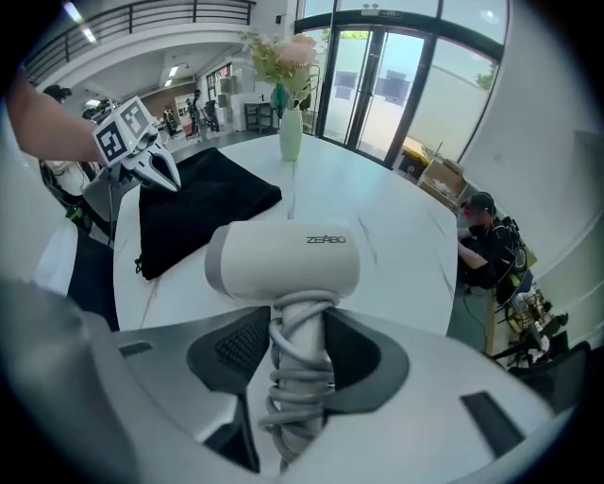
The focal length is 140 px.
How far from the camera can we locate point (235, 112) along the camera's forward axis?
2844mm

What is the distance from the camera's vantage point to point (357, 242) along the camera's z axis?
0.686ft

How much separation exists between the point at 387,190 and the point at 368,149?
2.675 meters

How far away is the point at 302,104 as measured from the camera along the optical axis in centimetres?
215.5

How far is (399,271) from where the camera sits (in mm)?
182

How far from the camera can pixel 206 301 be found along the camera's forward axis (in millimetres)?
137

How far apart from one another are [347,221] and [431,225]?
8.75 inches

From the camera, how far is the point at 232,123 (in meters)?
3.138

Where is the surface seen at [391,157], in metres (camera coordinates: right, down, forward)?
(1.575, -1.348, 2.020)

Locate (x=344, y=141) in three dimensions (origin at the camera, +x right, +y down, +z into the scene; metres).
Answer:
(0.890, -1.847, 2.421)

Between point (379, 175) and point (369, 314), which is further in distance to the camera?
point (379, 175)

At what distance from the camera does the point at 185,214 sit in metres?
0.200

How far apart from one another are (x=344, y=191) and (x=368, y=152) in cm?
275.9

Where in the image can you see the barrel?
(284, 260)

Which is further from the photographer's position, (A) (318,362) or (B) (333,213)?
(B) (333,213)

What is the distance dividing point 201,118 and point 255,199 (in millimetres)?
4582

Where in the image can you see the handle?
(300,351)

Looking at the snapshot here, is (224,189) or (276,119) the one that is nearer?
(224,189)

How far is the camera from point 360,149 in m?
2.372
